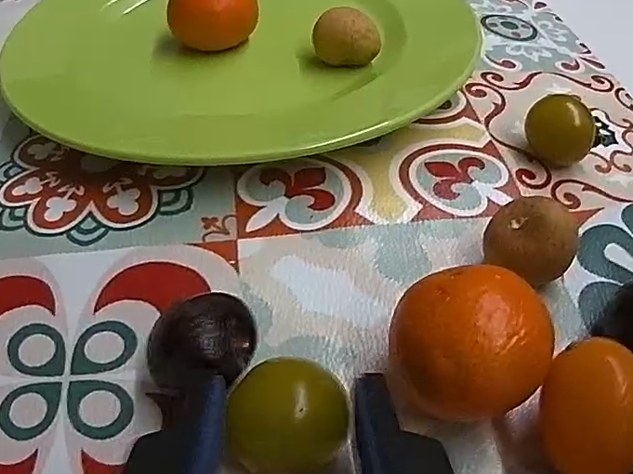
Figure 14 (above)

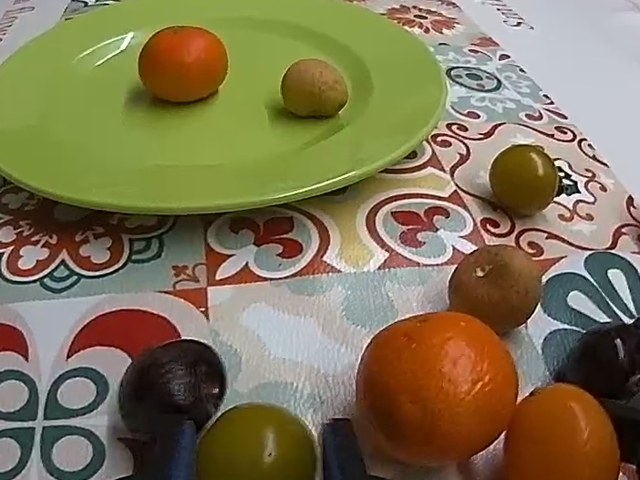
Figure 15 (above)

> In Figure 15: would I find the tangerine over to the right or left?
left
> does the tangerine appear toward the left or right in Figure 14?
left
